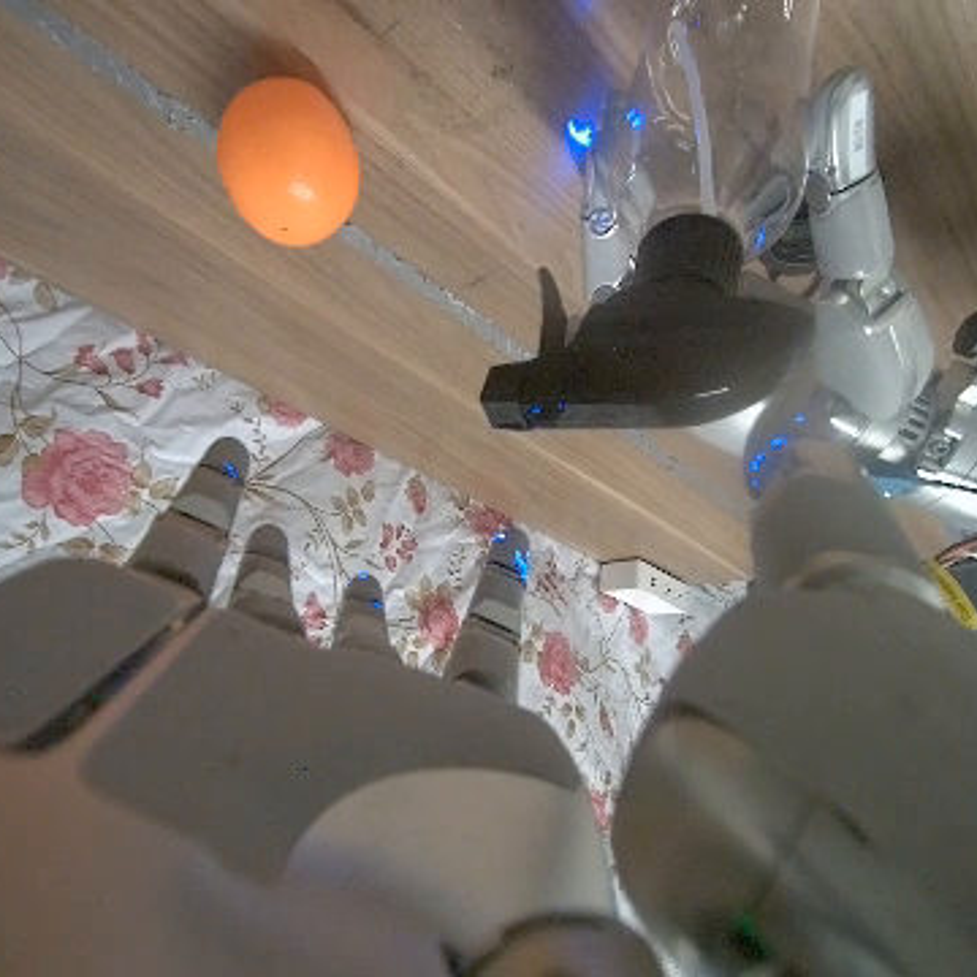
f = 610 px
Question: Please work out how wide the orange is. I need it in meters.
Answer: About 0.069 metres, judging by the image.

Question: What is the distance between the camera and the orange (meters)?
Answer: It's about 0.298 metres away.

